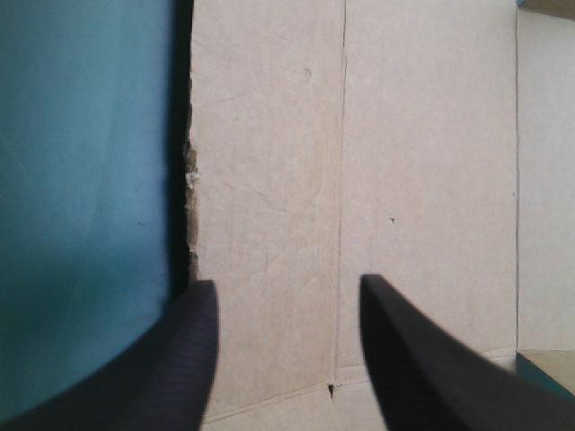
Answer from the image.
Input: please estimate depth for the box at (359,180)
No need to be exact. Tell me briefly.
Output: It's about 0.27 metres away.
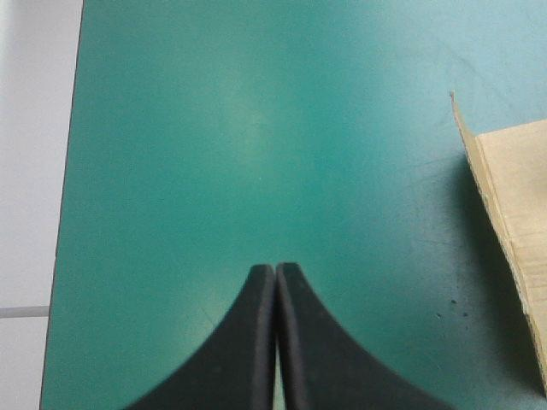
Input: please estimate depth for the box at (513,196)
No need to be exact. Tell me briefly.
Output: It's about 0.30 metres away.
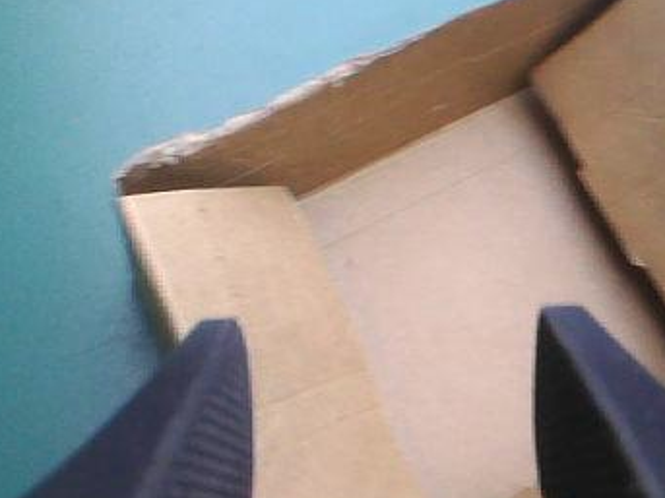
Input: please estimate depth for the tray at (439,276)
No need to be exact. Tell me briefly.
Output: It's about 0.49 metres away.
